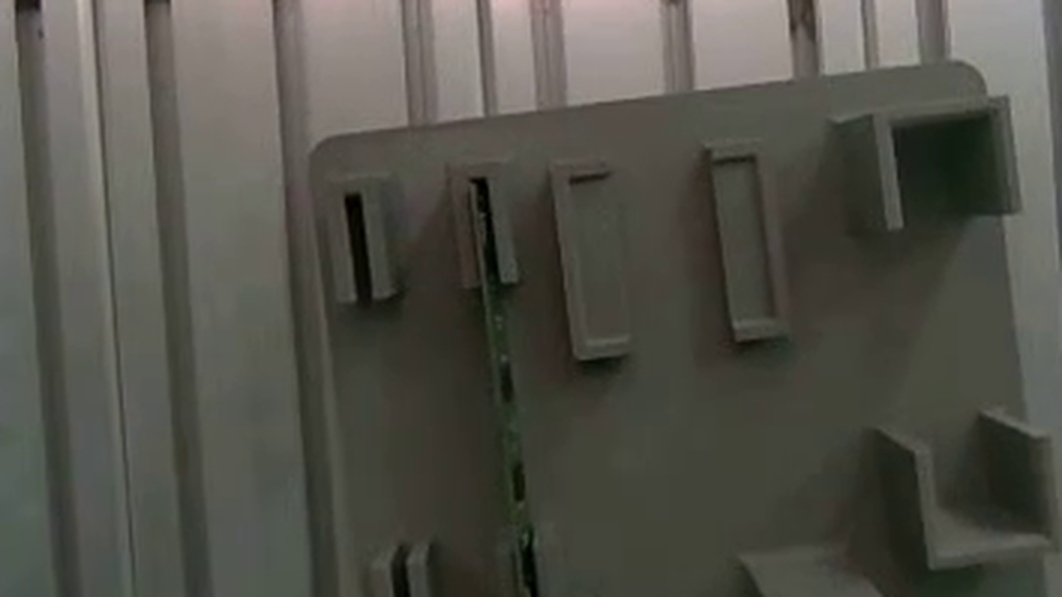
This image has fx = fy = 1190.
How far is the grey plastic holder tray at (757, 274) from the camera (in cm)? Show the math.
Real size ≈ 20.7 cm
Edges: (340, 492), (1022, 411)
Size in pixels = √((1022 - 340)² + (492 - 411)²) = 687 px
Depth = focal length · real size / size in pixels = 1190 · 20.7 / 687 = 35.9 cm
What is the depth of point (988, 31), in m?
0.367
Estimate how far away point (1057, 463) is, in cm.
36.5
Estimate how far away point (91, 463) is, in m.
0.362
